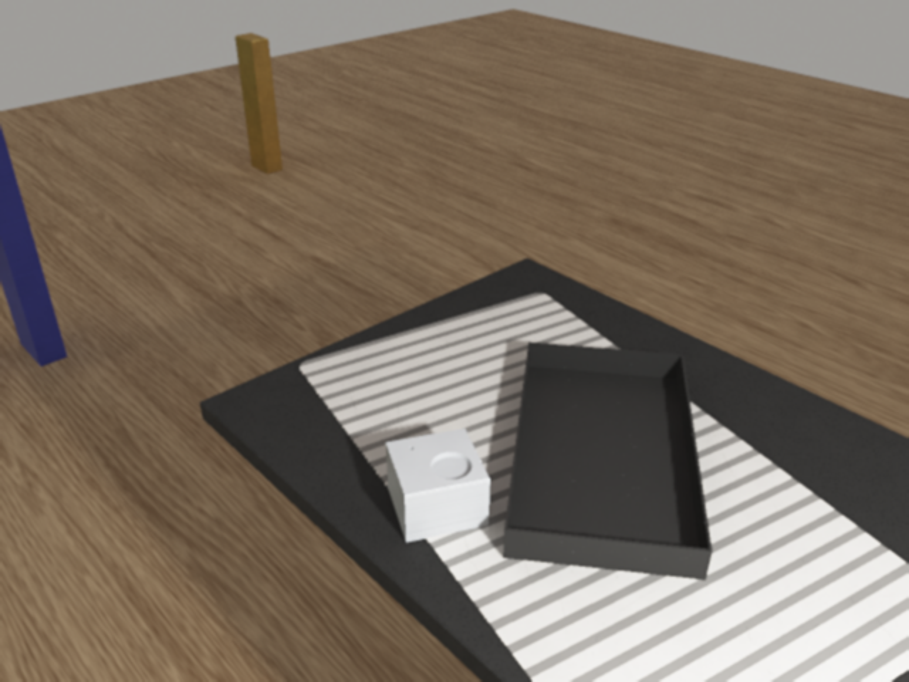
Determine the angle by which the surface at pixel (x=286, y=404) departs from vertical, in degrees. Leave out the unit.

90

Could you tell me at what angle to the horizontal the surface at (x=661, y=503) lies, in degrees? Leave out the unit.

0

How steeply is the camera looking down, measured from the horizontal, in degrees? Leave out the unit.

33

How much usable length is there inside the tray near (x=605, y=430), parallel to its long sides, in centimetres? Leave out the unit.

31.2

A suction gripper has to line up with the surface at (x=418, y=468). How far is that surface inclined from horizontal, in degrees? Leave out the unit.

0

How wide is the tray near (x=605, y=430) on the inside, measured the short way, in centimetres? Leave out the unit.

17.9

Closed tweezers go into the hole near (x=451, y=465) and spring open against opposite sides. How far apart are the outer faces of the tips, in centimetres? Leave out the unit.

4.0

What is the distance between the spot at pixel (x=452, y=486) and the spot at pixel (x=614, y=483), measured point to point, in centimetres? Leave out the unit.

18.7

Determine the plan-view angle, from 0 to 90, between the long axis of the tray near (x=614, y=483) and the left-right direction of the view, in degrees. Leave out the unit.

82

